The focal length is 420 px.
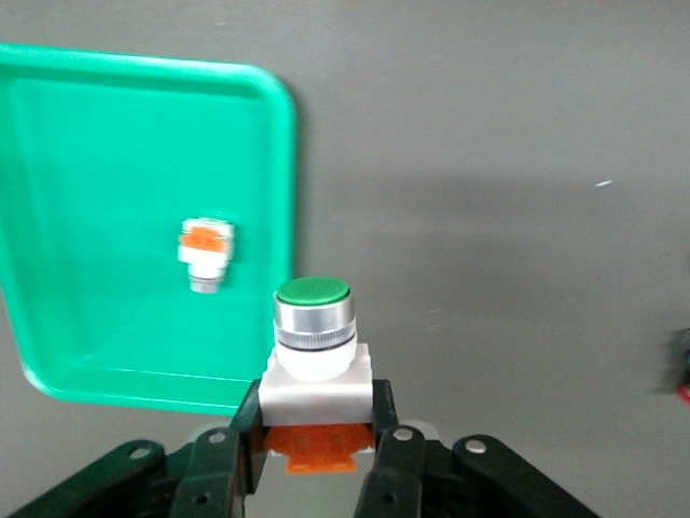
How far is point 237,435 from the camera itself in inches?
4.67

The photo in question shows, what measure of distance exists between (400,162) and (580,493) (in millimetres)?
451

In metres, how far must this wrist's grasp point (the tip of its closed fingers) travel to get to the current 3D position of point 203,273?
0.241

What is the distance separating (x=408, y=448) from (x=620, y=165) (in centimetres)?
34.3

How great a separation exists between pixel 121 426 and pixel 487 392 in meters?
0.416

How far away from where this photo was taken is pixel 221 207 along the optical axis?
0.373 meters

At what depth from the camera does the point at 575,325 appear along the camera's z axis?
406 mm

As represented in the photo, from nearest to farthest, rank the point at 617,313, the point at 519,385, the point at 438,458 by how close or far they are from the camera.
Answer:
the point at 438,458
the point at 617,313
the point at 519,385

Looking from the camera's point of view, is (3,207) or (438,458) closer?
(438,458)

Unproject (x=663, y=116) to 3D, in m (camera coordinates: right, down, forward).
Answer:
(0.252, -0.118, 0.331)

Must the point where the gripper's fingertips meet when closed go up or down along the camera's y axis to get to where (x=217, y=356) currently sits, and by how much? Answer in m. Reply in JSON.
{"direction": "down", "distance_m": 0.035}

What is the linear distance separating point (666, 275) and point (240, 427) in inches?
16.45

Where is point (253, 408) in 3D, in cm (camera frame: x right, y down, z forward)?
(-3.1, 4.8, 13.7)

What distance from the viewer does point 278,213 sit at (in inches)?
13.50

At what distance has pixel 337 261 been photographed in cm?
39.0

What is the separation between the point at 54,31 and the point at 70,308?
24.9 centimetres

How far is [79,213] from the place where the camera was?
37.9 cm

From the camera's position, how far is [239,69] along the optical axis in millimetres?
309

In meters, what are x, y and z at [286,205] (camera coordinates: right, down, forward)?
(-0.050, -0.047, 0.340)

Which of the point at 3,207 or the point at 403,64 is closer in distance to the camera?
the point at 403,64

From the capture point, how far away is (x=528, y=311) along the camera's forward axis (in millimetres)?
403

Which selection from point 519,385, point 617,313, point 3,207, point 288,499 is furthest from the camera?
point 288,499

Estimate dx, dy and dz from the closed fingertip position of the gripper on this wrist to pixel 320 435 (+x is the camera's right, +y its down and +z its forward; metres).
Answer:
(0.001, -0.003, -0.021)

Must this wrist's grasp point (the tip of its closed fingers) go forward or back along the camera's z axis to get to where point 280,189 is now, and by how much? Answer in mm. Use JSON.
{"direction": "forward", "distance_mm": 171}

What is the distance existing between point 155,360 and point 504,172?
0.391 m

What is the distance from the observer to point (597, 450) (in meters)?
0.467

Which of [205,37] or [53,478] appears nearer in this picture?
[205,37]
